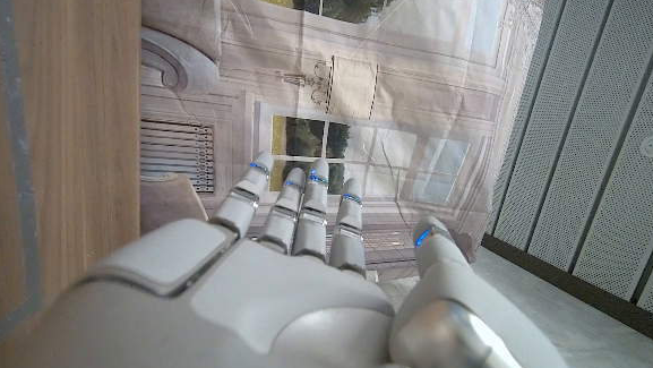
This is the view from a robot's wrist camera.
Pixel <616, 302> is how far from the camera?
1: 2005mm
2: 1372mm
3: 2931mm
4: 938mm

4

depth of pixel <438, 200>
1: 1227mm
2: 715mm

2

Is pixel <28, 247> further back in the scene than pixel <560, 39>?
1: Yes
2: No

2

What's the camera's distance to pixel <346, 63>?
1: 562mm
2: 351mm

1

